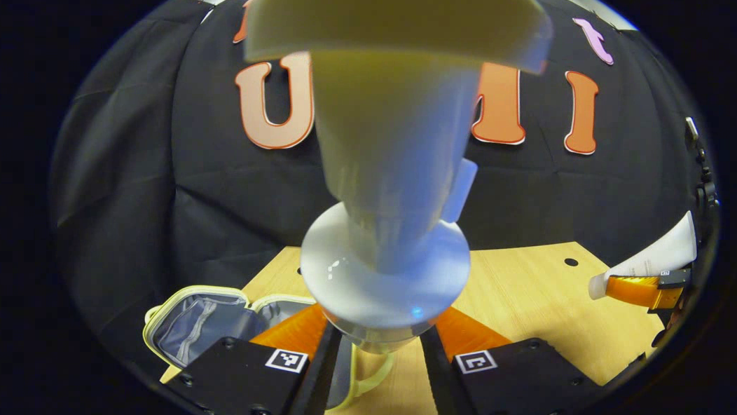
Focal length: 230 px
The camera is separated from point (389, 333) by 7.7 cm.
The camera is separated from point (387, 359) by 33.4 cm.
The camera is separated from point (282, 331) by 9.3 cm.
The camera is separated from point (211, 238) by 69.9 cm.
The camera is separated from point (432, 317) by 7.1 cm.
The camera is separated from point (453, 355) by 7.4 cm.
